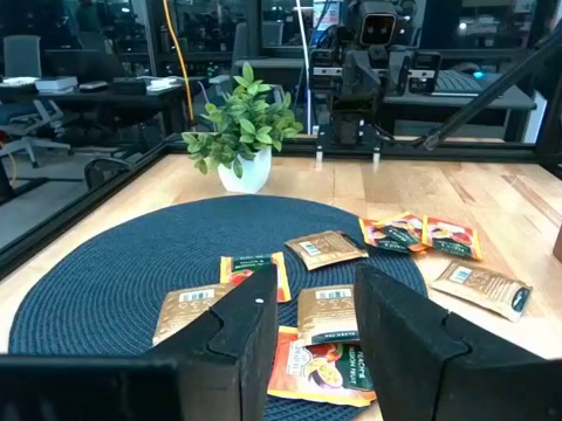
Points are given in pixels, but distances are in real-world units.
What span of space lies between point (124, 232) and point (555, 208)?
1.923 ft

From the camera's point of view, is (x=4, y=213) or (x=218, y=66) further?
(x=4, y=213)

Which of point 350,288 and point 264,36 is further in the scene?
point 264,36

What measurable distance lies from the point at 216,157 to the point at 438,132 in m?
0.42

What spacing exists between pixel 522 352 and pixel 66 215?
0.54 meters

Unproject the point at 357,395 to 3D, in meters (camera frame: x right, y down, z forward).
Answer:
(0.053, 0.127, 0.257)

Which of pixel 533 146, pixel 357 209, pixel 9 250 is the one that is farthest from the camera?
pixel 533 146

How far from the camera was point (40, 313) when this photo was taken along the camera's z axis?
33.8cm

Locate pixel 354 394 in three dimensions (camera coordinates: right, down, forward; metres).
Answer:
(0.050, 0.127, 0.258)

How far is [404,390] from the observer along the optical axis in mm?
77

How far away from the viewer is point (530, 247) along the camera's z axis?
0.43m

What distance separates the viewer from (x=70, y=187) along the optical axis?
212.9cm

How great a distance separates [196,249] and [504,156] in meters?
0.60

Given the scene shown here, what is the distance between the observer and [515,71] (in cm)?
63.2

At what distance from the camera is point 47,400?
0.04 m

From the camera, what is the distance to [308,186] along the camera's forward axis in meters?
0.61

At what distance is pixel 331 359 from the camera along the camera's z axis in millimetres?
281

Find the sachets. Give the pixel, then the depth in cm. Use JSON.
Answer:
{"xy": [322, 248], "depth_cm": 42.9}
